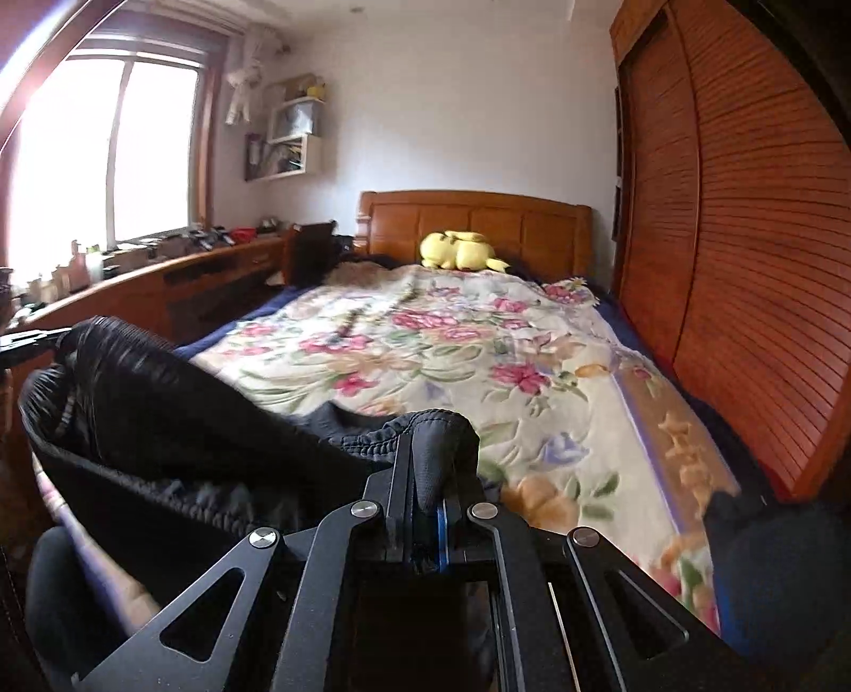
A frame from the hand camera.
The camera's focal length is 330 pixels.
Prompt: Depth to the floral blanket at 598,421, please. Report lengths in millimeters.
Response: approximately 529 mm

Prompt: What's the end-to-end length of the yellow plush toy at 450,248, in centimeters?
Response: approximately 37.2 cm

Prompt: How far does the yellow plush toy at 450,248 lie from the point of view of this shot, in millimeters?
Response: approximately 1553 mm

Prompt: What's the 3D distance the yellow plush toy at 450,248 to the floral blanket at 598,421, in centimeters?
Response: approximately 122.8 cm

